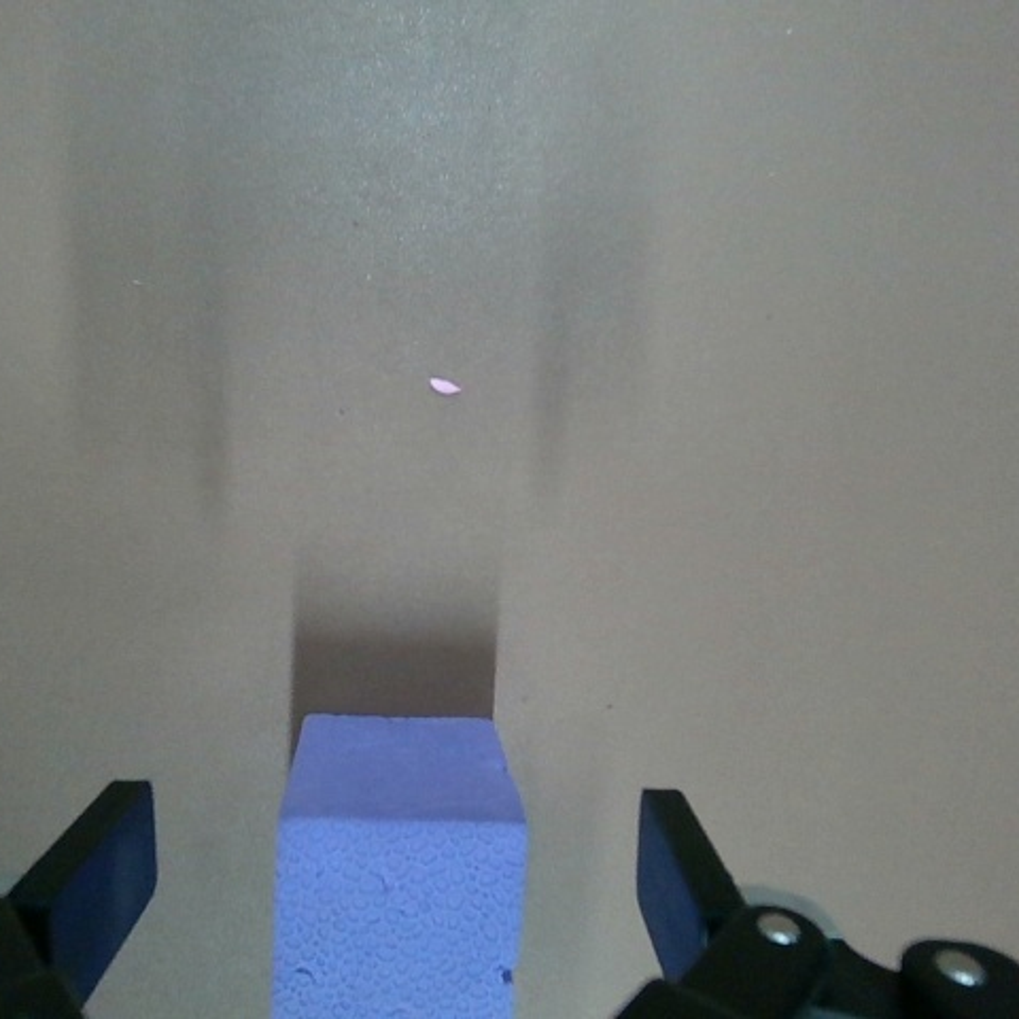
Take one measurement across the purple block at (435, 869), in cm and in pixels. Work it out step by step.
Physical size ≈ 5.8 cm
Edge pixels: (277, 866), (523, 871)
Size in the image = √((523 - 277)² + (871 - 866)²) = 246 px
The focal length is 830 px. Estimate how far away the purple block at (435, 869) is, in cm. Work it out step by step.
Distance from the camera = focal length × physical size / size in the image = 830 × 5.8 / 246 = 19.6 cm
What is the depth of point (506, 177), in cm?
23.2
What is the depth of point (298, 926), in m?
0.195
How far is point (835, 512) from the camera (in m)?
0.254
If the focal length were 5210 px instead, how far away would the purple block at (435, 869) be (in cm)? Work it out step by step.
Distance from the camera = focal length × physical size / size in the image = 5210 × 5.8 / 246 = 122.8 cm
